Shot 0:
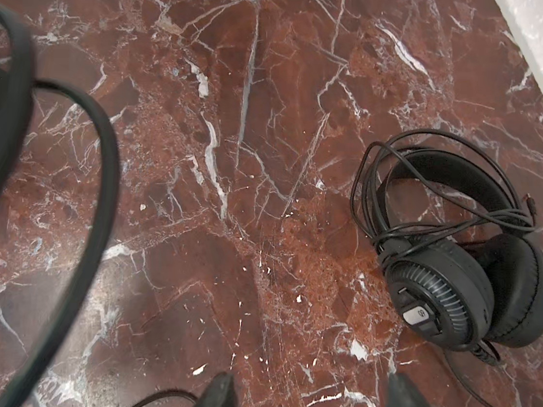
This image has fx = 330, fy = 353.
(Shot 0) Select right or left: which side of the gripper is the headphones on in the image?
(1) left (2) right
(2)
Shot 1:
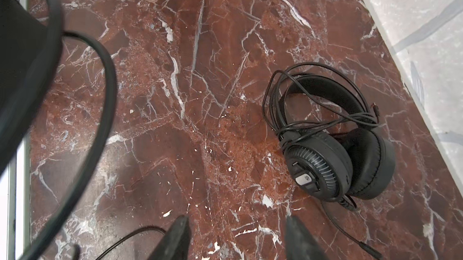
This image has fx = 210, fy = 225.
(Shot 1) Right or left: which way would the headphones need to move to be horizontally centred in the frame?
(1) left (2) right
(1)
